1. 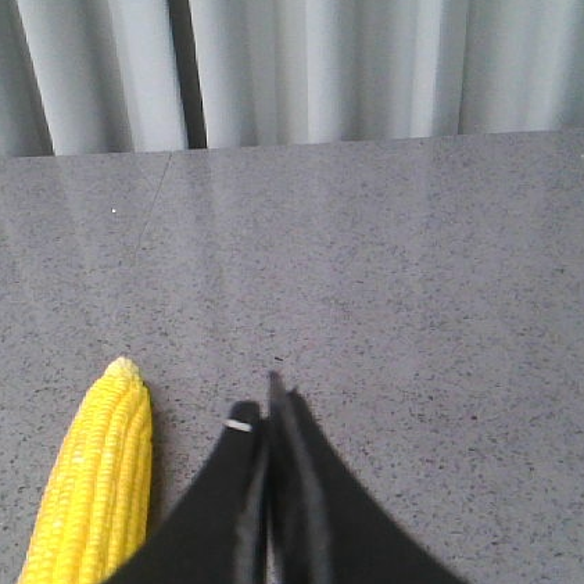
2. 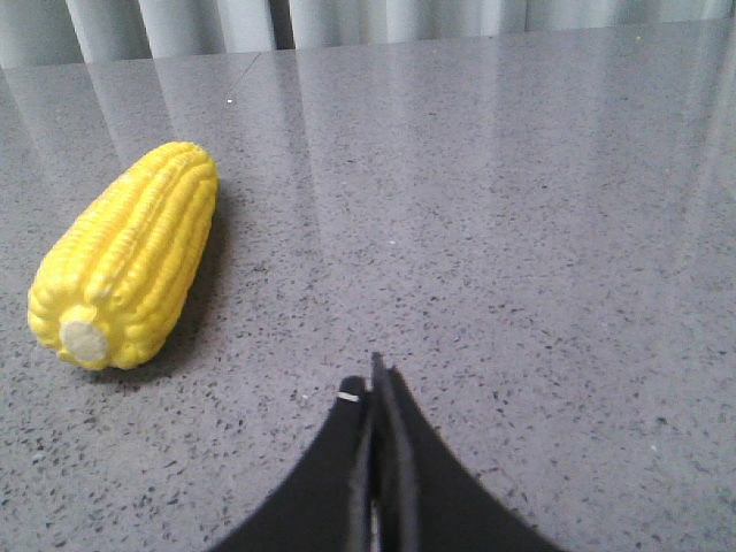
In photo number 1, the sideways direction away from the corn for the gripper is right.
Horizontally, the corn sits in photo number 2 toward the left.
